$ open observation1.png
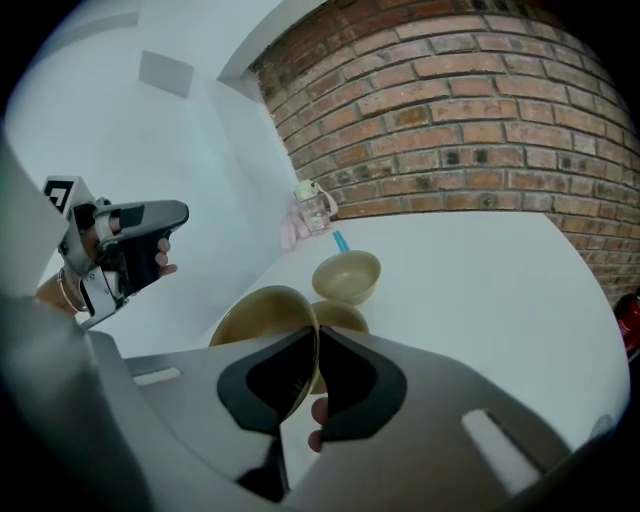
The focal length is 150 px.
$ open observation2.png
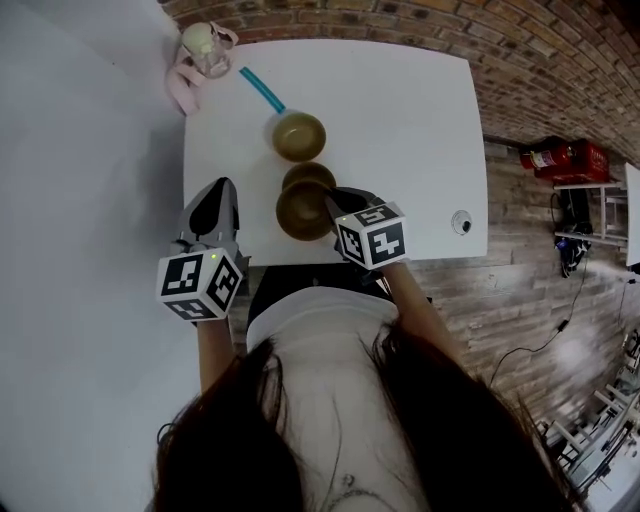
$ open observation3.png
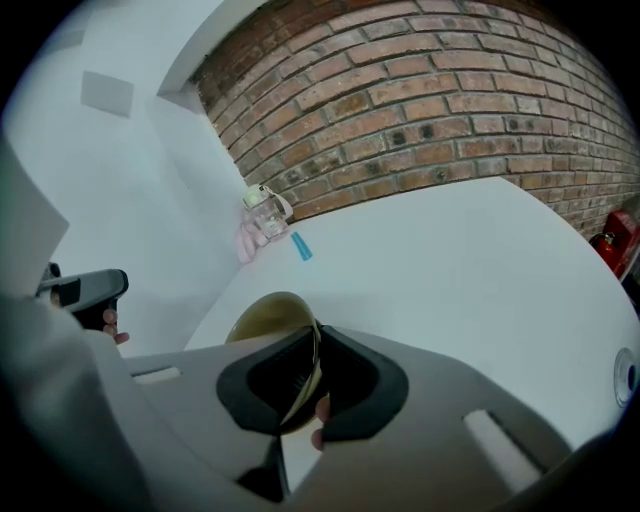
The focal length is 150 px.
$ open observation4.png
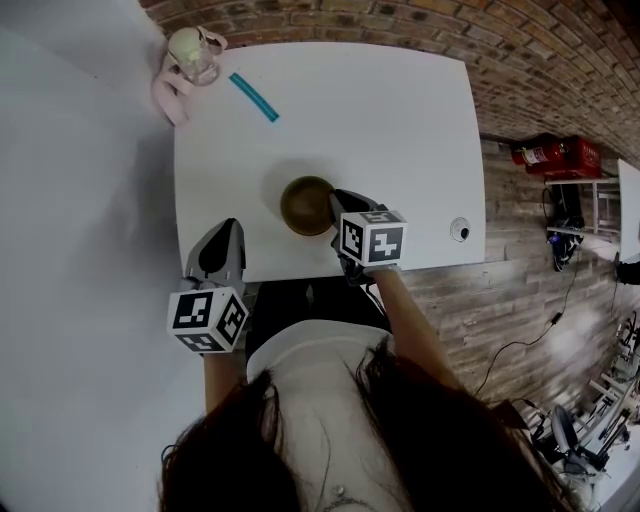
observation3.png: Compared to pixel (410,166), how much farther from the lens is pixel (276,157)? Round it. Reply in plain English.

Measured from the camera, pixel (276,157) sits behind pixel (410,166) by 8 cm.

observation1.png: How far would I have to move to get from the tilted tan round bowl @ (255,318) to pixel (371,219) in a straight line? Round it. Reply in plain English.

In the real scene, the tilted tan round bowl @ (255,318) and pixel (371,219) are separated by 45 cm, point to point.

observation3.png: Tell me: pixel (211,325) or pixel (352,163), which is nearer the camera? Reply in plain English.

Of pixel (352,163) and pixel (211,325), the one nearer the lens is pixel (211,325).

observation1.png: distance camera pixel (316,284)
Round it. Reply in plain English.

The distance from the camera to pixel (316,284) is 25 cm.

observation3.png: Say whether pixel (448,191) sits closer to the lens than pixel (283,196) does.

yes

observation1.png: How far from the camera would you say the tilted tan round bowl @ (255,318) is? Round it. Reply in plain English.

Measured from the camera, the tilted tan round bowl @ (255,318) is 14 cm away.

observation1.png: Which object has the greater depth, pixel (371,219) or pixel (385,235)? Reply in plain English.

Of pixel (371,219) and pixel (385,235), the one with the larger depth is pixel (371,219).

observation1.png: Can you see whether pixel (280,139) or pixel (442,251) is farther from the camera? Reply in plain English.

Between pixel (280,139) and pixel (442,251), the more distant from the lens is pixel (280,139).

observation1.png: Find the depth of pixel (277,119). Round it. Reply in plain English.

The range from the camera to pixel (277,119) is 43 cm.

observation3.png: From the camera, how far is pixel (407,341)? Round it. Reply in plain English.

Along the camera's viewing axis, pixel (407,341) is 13 cm out.

